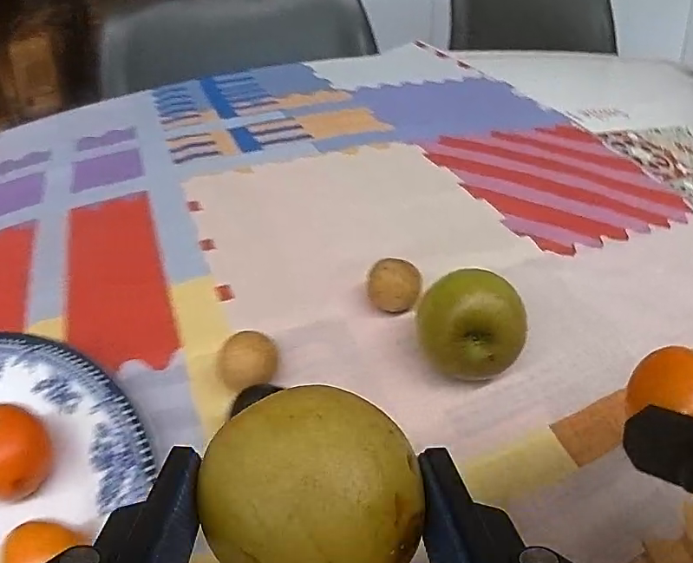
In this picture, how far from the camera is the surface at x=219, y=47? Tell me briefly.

From the lens, the surface at x=219, y=47 is about 24.3 inches away.

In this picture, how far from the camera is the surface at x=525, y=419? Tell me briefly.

From the lens, the surface at x=525, y=419 is about 8.6 inches away.

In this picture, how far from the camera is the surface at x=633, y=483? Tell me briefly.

From the lens, the surface at x=633, y=483 is about 7.5 inches away.

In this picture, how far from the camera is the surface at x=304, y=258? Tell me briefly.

From the lens, the surface at x=304, y=258 is about 12.0 inches away.

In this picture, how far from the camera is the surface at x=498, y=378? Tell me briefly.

From the lens, the surface at x=498, y=378 is about 9.4 inches away.

